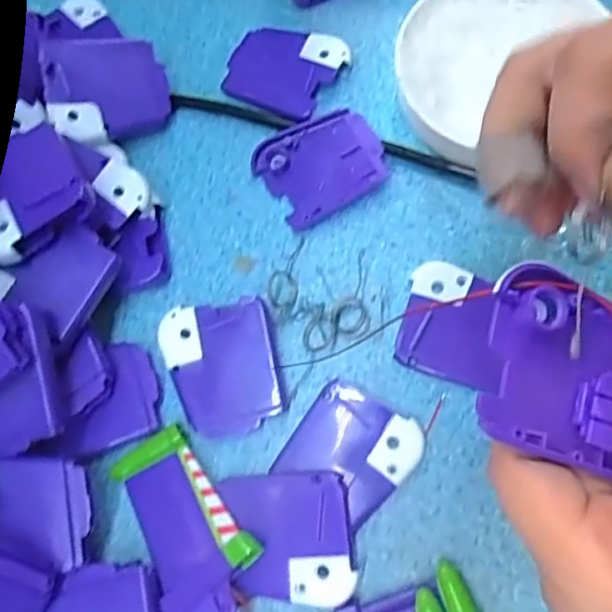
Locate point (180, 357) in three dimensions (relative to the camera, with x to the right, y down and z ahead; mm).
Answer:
(-58, 24, 274)

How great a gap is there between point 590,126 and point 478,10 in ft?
0.615

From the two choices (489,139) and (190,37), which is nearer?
(489,139)

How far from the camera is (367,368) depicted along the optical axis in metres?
0.278

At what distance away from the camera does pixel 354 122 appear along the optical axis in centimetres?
30.0

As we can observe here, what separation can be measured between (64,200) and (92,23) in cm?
13.9

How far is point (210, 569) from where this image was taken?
9.52 inches

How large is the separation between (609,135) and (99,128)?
24.2cm

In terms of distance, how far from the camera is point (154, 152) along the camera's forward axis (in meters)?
0.319

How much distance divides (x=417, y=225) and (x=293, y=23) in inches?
5.44

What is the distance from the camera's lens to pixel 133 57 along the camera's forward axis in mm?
307

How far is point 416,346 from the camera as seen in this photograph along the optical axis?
274mm

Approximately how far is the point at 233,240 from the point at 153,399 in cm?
8.9

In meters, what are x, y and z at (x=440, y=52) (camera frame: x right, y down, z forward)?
(0.068, -0.128, 0.299)

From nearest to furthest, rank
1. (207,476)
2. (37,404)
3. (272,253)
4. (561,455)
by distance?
(561,455)
(37,404)
(207,476)
(272,253)

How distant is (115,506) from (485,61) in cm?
28.2

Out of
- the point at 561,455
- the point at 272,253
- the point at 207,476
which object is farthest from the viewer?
the point at 272,253

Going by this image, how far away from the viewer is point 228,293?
29.4 cm

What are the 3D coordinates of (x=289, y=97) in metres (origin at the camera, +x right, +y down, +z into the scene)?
(-0.009, -0.110, 0.312)

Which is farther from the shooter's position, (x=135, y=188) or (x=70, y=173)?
(x=135, y=188)

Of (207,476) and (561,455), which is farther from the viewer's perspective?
(207,476)

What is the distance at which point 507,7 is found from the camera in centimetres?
30.2

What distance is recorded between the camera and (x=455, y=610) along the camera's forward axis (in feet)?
0.783
